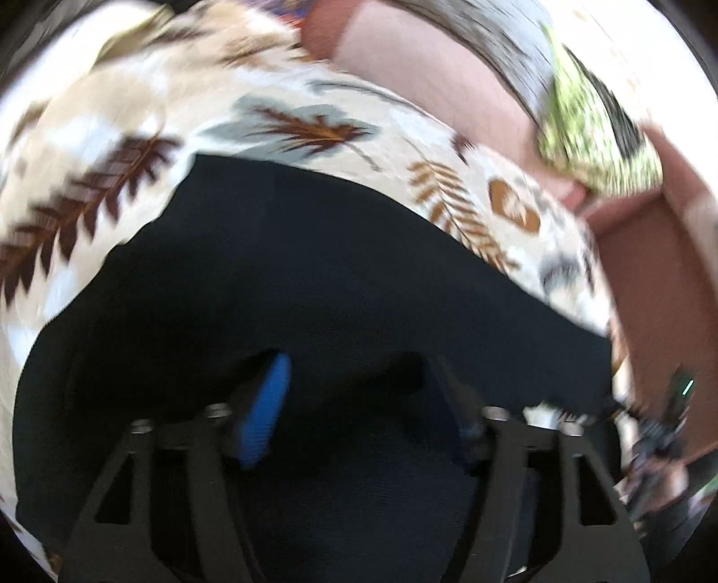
what depth is pixel (212, 93) at
Answer in mm.
Approx. 187 mm
Estimate the camera's range to pixel (424, 139). Answer in mm.
Approx. 314 mm
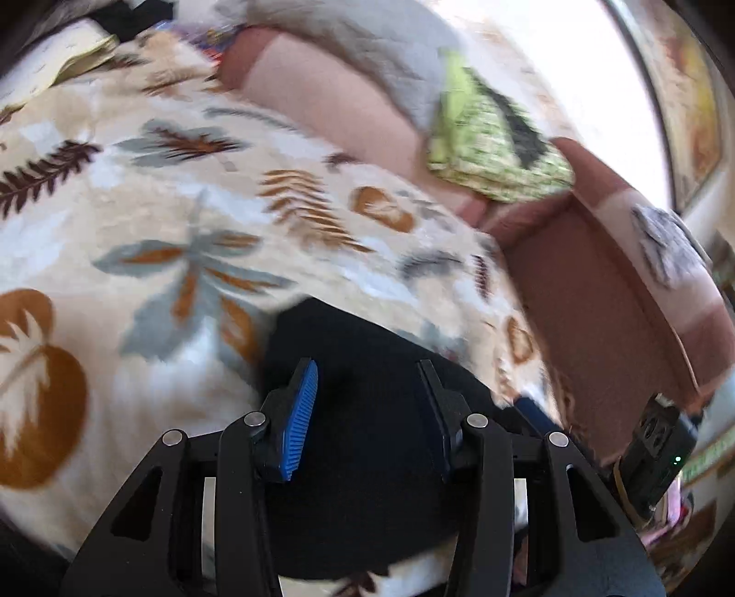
what depth is pixel (592, 329) at
Answer in mm.
Approx. 538 mm
Estimate the camera's range to pixel (584, 211). Answer in mm.
Approx. 634 mm
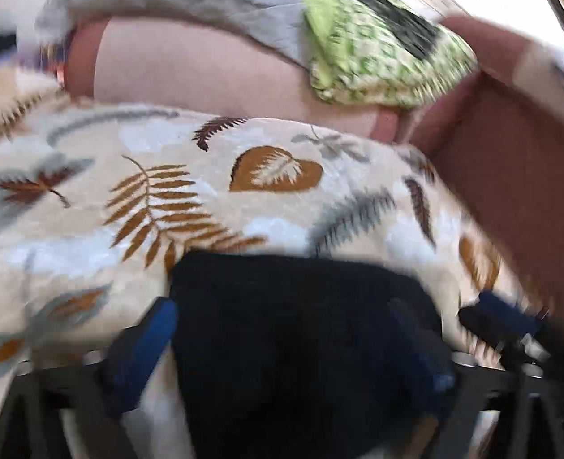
what depth is pixel (62, 116) at
Answer in mm.
Approx. 313 mm
Estimate the camera's range to pixel (359, 146). Answer in mm.
Approx. 542 mm
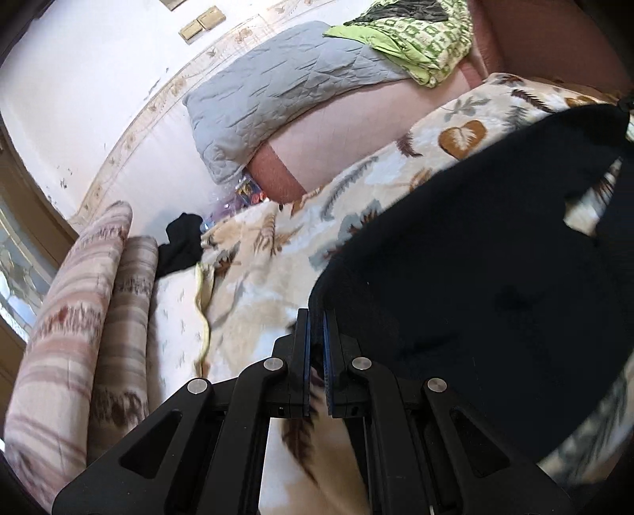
what depth is pixel (140, 400) at
Answer in mm.
Approx. 232 mm
Estimate the camera's range to pixel (165, 204). Answer in mm.
Approx. 859 mm
